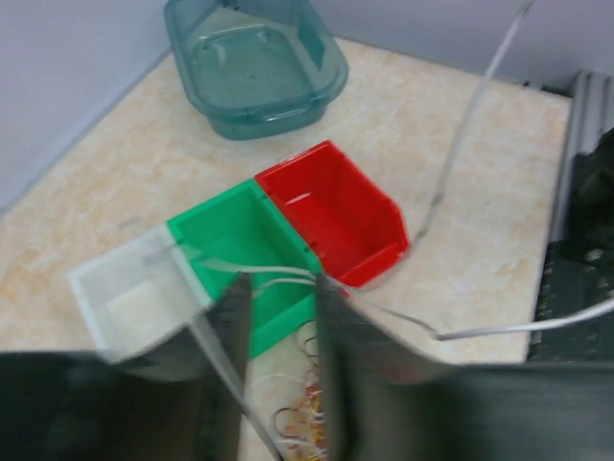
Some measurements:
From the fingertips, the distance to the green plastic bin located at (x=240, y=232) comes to 41.5 centimetres.
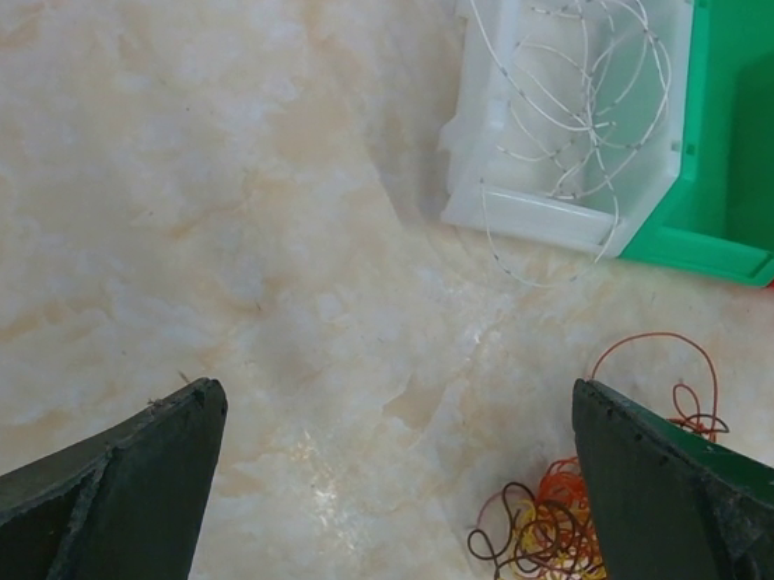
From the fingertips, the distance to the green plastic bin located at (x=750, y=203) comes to 38.6 centimetres.
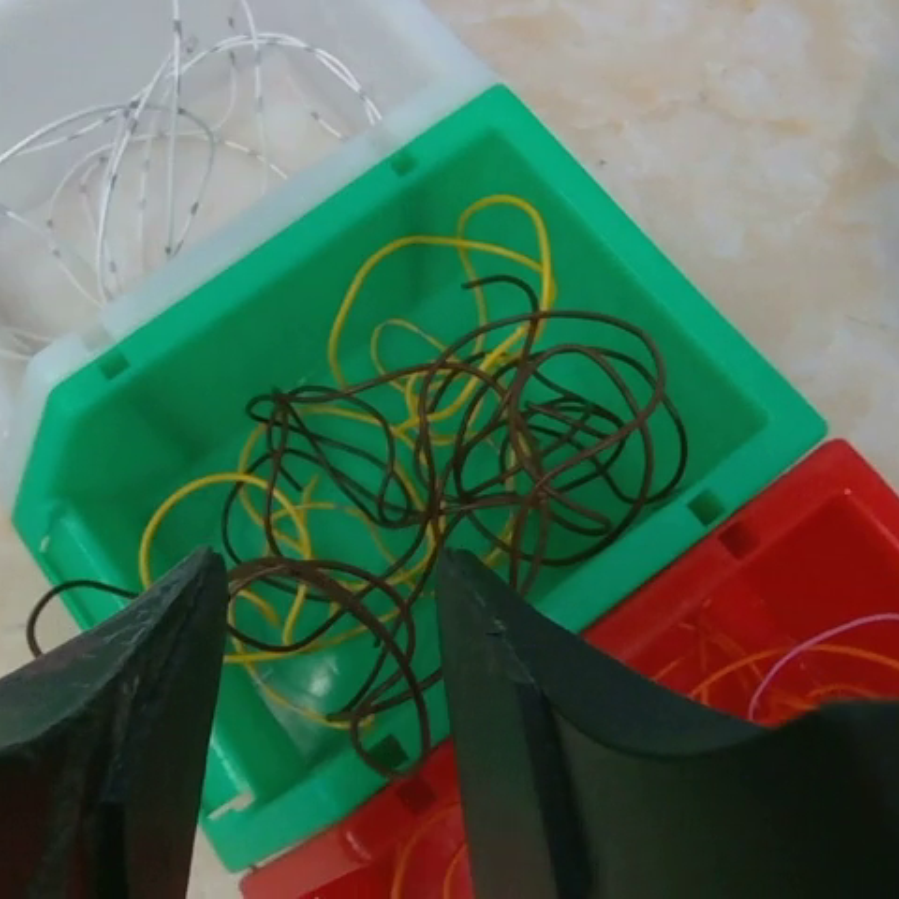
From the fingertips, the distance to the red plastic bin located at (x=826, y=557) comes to 11.4 centimetres.
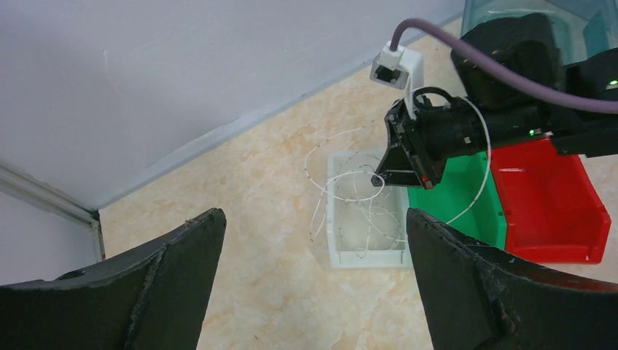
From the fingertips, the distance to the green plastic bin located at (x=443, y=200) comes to 43.2 centimetres.
